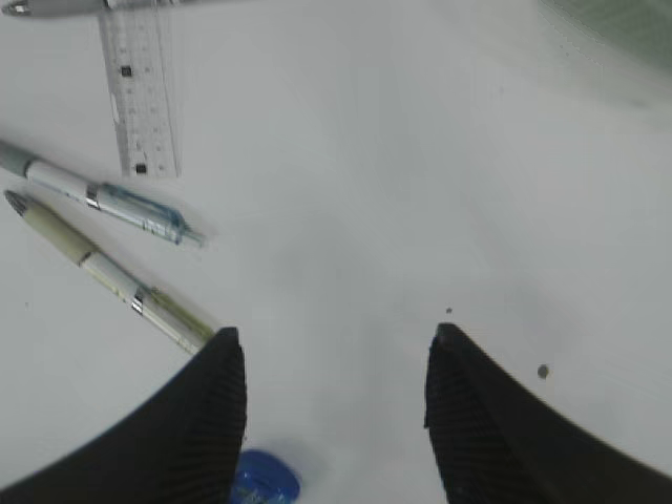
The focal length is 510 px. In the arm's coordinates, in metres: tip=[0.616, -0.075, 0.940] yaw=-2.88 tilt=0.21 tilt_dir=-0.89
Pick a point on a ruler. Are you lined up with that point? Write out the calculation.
Ruler: pixel (131, 32)
Spot straight below the gripper: (352, 214)
Offset right in the picture ≈ -0.110 m
Offset up in the picture ≈ 0.088 m
Picture right, in the arm's axes = (cos(yaw), sin(yaw)) = (cos(-2.88), sin(-2.88)) = (-0.966, -0.259)
Picture up, in the arm's axes = (-sin(yaw), cos(yaw)) = (0.259, -0.966)
Move = offset right × picture right + offset up × picture up = -0.110 × (-0.966, -0.259) + 0.088 × (0.259, -0.966) = (0.129, -0.057) m
Goal = tip + move = (0.616, -0.075) + (0.129, -0.057) = (0.745, -0.132) m
Distance to move = √(0.129² + (-0.057)²) = 0.141 m
Lined up (within 0.02 m)? 0.141 ≥ 0.02, so no
